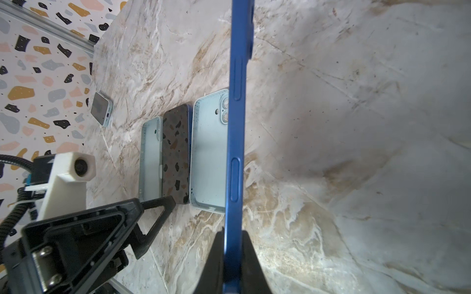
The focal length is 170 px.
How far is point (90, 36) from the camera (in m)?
0.670
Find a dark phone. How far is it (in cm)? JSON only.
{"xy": [177, 117], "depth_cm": 27.1}
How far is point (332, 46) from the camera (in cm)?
15.9
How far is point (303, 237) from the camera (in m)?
0.155
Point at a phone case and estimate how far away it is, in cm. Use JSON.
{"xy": [210, 108], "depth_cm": 24.3}
